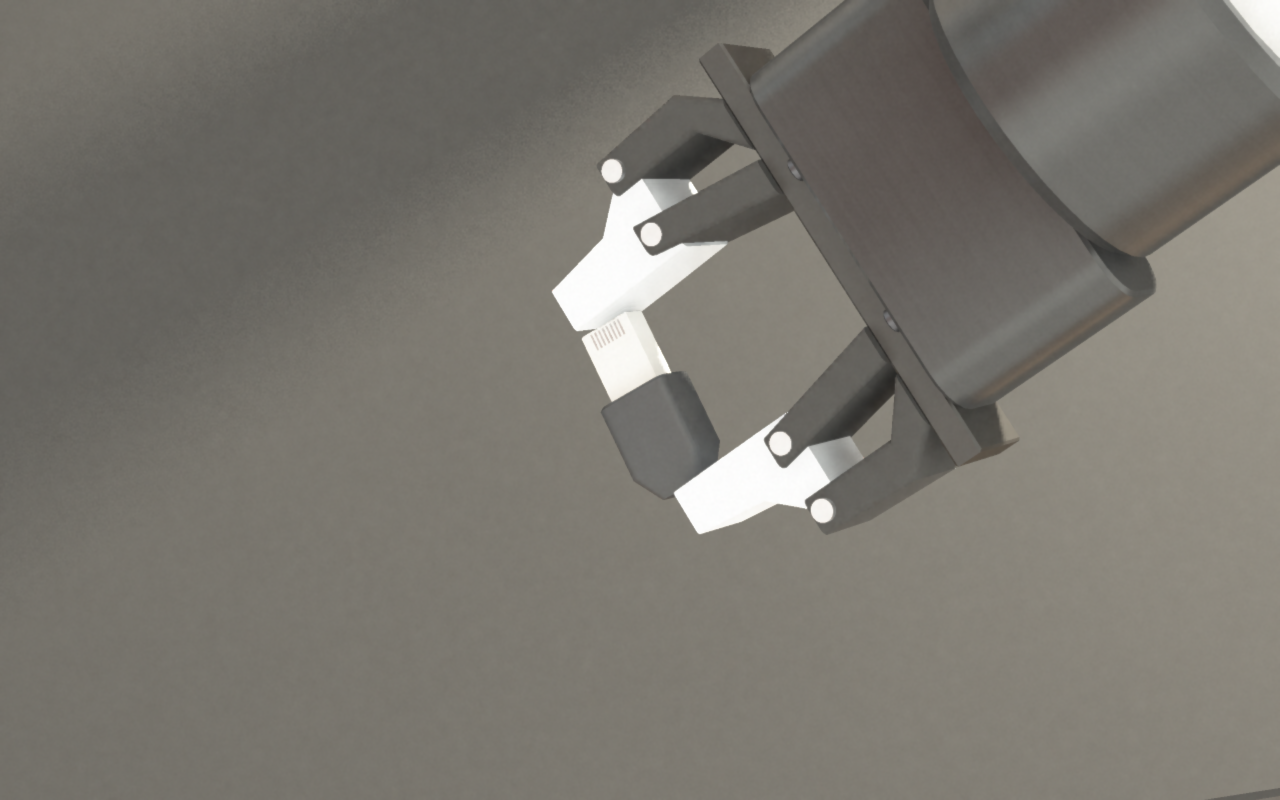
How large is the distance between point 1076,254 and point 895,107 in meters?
0.043

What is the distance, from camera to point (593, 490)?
0.636 meters

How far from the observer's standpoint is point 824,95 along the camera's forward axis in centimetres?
41.7

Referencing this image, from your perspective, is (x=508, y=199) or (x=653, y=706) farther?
(x=508, y=199)

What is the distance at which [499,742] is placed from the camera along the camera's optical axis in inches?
24.24

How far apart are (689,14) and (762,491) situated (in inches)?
10.95

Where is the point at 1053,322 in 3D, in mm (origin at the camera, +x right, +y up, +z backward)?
(73, 14, -401)

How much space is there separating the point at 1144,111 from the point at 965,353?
0.057 meters

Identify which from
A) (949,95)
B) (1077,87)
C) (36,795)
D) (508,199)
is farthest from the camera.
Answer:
(508,199)

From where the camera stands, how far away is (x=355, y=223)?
65.9cm

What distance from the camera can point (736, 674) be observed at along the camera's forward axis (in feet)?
2.038

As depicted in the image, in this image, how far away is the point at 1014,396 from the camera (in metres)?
0.644

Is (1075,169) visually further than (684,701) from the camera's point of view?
No

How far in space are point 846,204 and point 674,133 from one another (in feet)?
0.129

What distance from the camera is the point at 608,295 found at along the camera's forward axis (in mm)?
447

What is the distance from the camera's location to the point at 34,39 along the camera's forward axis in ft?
2.216

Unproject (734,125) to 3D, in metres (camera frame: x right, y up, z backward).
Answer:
(0.018, 0.052, -0.429)

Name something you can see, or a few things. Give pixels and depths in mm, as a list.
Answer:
- plug (651,407): 449 mm
